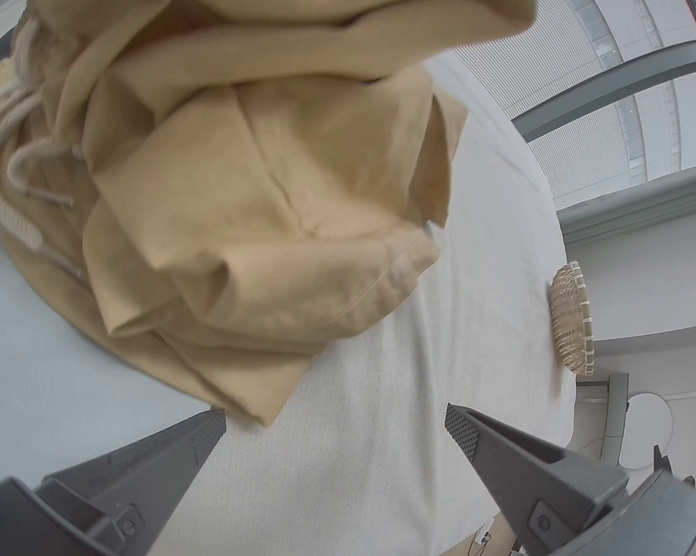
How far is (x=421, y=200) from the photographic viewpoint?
7.40 inches

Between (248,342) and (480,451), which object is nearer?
(480,451)

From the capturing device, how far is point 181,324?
0.250 feet

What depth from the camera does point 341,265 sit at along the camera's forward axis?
8.7 cm

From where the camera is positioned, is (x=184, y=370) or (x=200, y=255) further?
(x=184, y=370)

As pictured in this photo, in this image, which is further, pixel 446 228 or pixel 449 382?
pixel 446 228

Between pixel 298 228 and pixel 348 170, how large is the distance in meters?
0.05

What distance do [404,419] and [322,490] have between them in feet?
0.26

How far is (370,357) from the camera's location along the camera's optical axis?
153 millimetres

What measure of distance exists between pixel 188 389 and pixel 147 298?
0.05m

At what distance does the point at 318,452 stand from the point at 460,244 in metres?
0.25

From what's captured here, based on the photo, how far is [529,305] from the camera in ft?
1.20

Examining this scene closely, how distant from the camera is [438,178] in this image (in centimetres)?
16.9

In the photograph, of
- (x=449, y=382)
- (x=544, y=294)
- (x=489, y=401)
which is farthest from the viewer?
(x=544, y=294)

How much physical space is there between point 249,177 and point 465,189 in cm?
31.0

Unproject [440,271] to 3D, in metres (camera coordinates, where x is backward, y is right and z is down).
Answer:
(-0.221, 0.090, -0.007)

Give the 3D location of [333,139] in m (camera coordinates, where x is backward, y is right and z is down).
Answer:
(-0.105, -0.006, -0.067)

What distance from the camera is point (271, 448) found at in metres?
0.10

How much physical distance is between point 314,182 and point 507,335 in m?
0.33

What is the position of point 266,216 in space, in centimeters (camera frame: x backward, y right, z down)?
(-8.3, -3.0, -2.3)

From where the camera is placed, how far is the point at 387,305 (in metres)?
0.11

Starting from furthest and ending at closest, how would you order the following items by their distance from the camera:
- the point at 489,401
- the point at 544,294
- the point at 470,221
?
the point at 544,294 > the point at 470,221 > the point at 489,401

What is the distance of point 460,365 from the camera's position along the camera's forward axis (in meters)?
0.21
